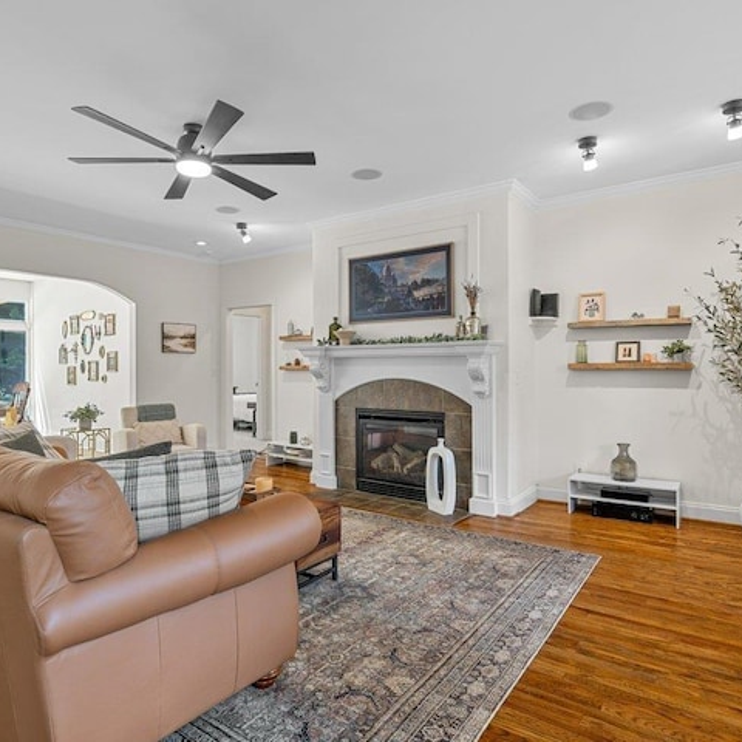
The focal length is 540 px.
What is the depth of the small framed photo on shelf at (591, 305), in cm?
490.2
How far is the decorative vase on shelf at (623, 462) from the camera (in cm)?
461.3
